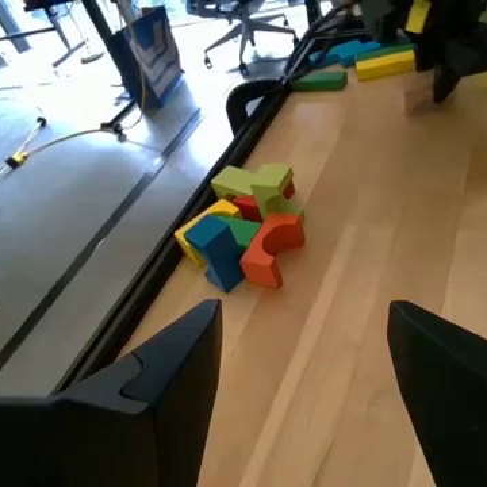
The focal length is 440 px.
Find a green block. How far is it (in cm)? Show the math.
Pixel: (321, 81)
Edges: (291, 82), (346, 80)
Size in the image = √((346 − 291)² + (82 − 80)²) = 55 px
Real size ≈ 7.7 cm
Distance = focal length × real size / size in the image = 440 × 7.7 / 55 = 61.6 cm
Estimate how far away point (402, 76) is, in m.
0.56
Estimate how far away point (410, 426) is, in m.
0.27
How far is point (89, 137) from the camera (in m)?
2.85
